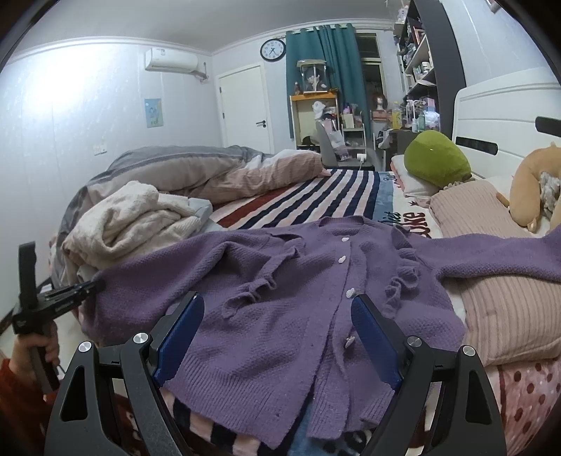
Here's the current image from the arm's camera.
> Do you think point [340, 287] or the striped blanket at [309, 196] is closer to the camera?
point [340, 287]
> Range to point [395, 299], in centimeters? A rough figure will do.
26 cm
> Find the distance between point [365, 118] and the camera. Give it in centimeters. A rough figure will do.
240 cm
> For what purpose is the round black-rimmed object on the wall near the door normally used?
It is a clock, which is normally used to tell the time.
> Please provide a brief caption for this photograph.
A purple cardigan lies spread out across a bed in a furnished bedroom.
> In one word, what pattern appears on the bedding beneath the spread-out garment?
Stripes
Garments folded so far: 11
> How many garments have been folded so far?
11 garments
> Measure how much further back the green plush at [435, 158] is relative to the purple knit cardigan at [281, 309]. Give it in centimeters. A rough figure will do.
33 cm
